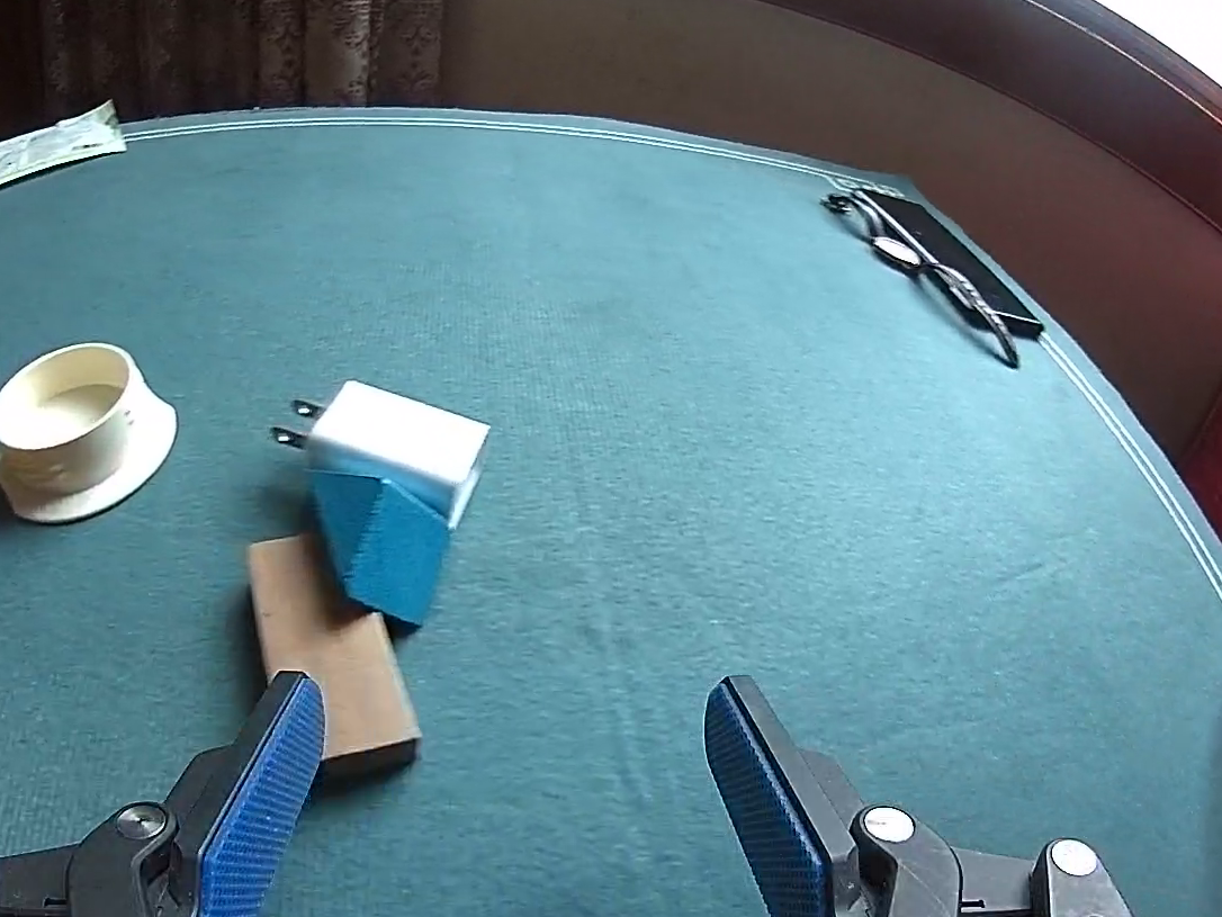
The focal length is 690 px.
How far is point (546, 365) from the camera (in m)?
0.245
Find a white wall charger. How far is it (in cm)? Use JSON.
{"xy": [402, 448], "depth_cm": 17.8}
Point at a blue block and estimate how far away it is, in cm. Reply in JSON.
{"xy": [384, 549], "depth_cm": 15.3}
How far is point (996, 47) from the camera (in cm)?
44.7
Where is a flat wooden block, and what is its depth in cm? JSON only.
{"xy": [328, 661], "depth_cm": 14.3}
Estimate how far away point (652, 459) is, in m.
0.218
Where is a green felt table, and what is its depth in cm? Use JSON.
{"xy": [620, 437], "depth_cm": 22.3}
